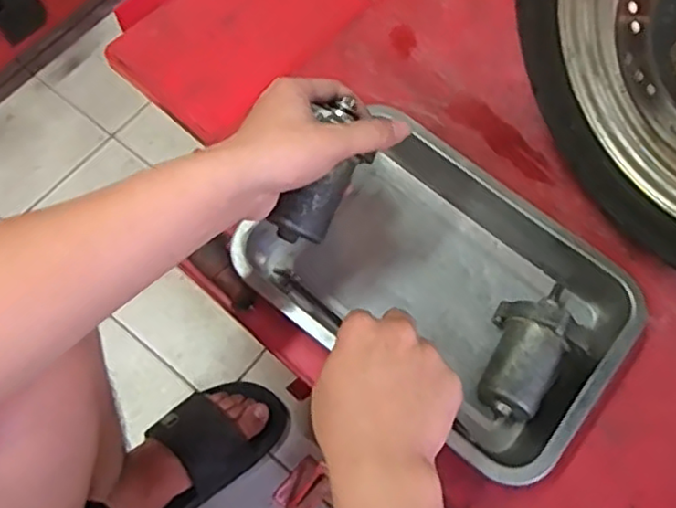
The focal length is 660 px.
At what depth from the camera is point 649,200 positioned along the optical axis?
550 mm

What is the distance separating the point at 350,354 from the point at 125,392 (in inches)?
21.66

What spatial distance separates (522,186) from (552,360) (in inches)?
7.09

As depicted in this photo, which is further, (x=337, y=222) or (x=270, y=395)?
(x=270, y=395)

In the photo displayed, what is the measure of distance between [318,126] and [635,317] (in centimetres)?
30.5

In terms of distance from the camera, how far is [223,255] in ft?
1.814

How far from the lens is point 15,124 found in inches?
39.57

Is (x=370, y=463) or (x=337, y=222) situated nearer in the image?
(x=370, y=463)

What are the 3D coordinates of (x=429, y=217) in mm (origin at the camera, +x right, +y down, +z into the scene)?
(84, -33, 609)

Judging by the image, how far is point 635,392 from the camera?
561 mm

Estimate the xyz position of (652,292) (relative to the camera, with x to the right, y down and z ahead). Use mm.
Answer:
(283, 35, 598)

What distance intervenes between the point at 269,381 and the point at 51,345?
543mm

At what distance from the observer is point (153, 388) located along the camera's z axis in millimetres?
865

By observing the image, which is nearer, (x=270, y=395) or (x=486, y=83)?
(x=486, y=83)

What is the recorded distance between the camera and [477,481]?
0.524 metres

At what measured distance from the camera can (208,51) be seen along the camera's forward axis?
0.691 m

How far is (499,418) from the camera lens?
1.780 ft

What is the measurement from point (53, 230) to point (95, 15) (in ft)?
2.781

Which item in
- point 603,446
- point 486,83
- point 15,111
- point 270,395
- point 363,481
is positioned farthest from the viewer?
point 15,111

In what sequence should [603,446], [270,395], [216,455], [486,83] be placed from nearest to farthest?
[603,446]
[486,83]
[216,455]
[270,395]

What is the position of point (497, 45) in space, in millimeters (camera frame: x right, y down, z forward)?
(166, -217, 692)

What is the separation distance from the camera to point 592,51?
549 millimetres

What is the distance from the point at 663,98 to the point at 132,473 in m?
0.619
